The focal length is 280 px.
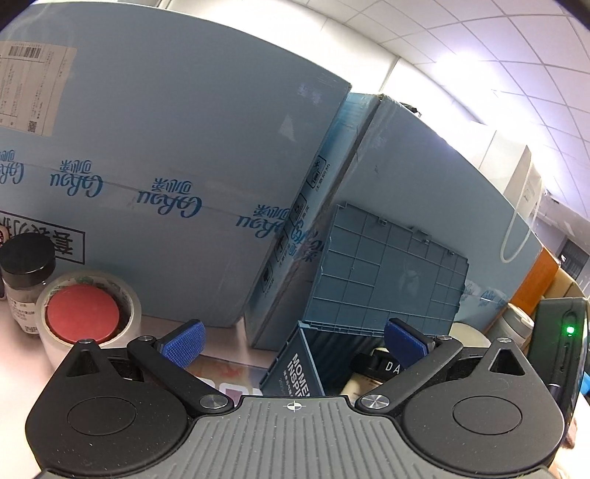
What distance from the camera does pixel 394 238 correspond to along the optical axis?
234mm

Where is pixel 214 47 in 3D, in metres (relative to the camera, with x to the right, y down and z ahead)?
(-0.056, -0.143, 0.144)

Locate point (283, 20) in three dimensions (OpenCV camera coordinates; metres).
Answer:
(-0.163, -3.160, 2.718)

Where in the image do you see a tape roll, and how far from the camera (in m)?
(130, 307), 0.187 m

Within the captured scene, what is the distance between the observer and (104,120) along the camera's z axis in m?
0.15

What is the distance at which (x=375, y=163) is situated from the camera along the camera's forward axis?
201 mm

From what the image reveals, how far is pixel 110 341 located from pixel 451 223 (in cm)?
32.9

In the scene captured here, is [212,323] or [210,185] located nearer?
[210,185]

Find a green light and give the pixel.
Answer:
(571,329)

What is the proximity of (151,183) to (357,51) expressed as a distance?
13.552ft

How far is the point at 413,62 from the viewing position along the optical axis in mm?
3064

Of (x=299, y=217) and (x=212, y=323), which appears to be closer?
(x=299, y=217)

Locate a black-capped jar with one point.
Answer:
(26,273)

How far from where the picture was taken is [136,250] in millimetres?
214

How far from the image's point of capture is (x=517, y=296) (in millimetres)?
468

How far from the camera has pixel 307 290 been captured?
25.1cm

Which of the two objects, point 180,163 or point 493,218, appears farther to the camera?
point 493,218

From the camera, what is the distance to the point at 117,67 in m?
0.13

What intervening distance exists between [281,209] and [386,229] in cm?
9.3

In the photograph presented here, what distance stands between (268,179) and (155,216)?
0.10 meters
